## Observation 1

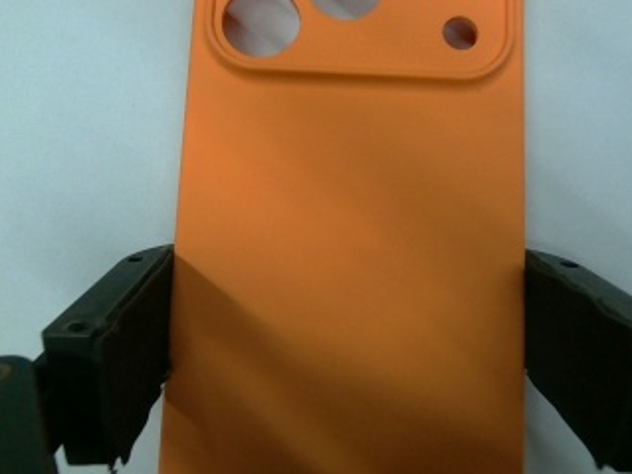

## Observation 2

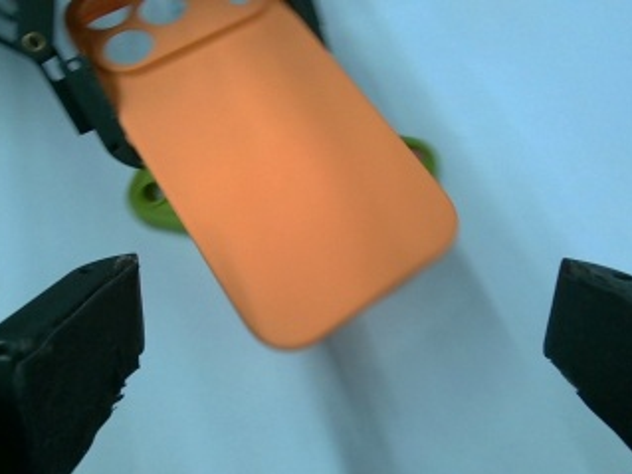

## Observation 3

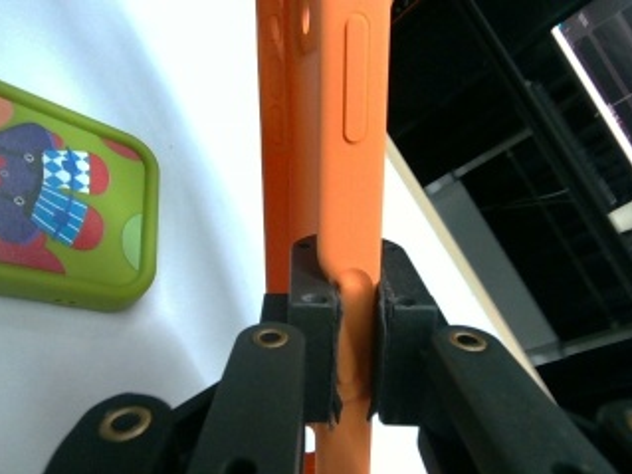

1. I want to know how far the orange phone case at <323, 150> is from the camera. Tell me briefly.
Estimated at 2.9 in.
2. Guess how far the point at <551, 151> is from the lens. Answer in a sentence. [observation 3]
The point at <551, 151> sits about 34.5 in away.
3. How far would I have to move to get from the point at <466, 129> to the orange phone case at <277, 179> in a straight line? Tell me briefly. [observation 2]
Close to 6.0 in.
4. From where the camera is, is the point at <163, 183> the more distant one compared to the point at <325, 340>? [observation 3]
Yes
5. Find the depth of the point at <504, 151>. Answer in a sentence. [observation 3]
Its depth is about 53.2 in.
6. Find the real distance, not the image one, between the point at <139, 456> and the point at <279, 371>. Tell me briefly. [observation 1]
Best guess: 1.4 in.
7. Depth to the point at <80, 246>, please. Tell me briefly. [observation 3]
5.6 in.
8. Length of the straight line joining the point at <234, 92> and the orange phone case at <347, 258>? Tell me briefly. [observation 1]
approx 1.5 in
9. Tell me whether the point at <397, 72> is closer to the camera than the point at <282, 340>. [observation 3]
No
